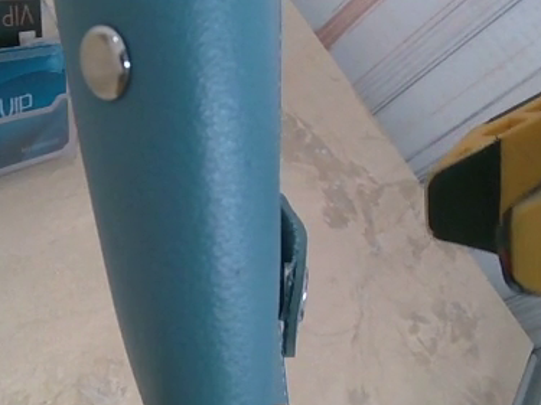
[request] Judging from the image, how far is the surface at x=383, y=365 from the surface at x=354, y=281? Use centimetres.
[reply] That's roughly 7.1 centimetres.
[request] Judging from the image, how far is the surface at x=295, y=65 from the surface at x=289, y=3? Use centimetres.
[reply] That's roughly 12.0 centimetres.
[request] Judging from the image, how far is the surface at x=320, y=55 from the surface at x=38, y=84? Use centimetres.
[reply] That's roughly 43.4 centimetres.
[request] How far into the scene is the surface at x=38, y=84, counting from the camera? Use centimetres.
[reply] I'd estimate 28.9 centimetres.
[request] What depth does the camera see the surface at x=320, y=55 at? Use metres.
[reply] Maybe 0.669 metres.
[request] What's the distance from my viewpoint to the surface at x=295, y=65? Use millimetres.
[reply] That's 610 millimetres.
